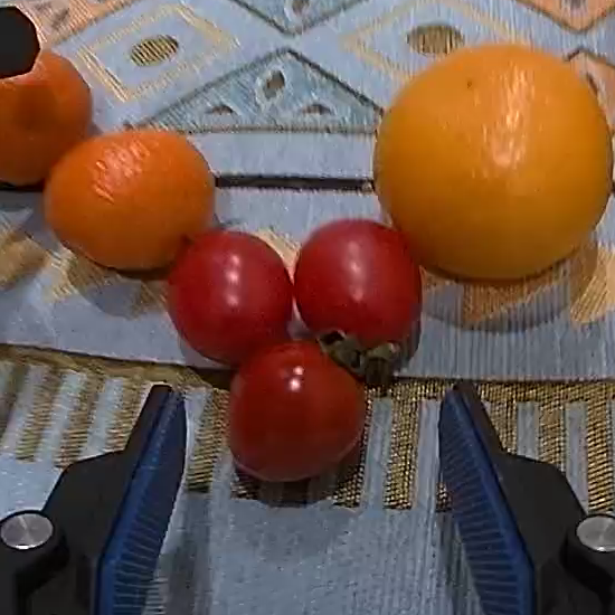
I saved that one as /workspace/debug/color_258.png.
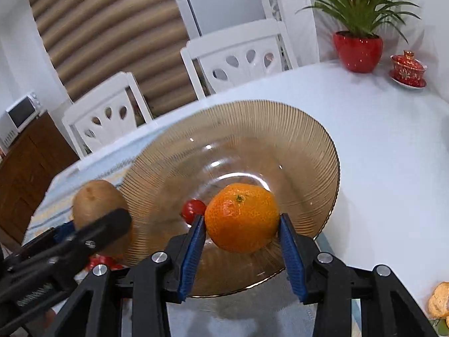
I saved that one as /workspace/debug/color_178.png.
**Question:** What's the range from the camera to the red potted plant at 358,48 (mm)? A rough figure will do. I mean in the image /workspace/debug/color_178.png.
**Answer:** 410

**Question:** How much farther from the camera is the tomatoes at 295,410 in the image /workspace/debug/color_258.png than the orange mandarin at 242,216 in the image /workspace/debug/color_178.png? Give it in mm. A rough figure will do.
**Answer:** 21

